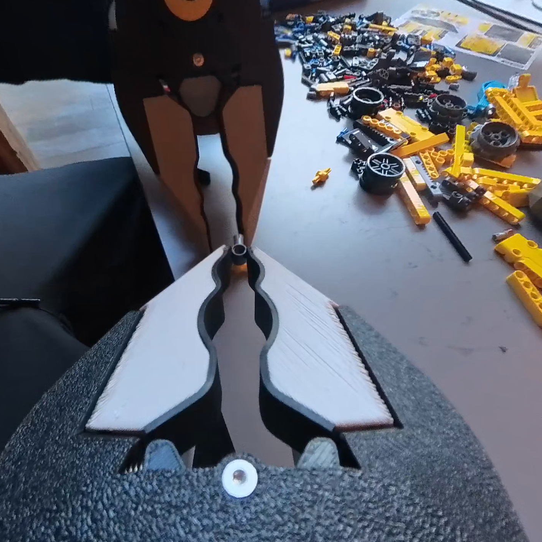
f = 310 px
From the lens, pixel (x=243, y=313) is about 19.7cm away.
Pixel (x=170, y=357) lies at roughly 7.6cm from the camera.
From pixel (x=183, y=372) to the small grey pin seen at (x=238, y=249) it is 8.3cm.
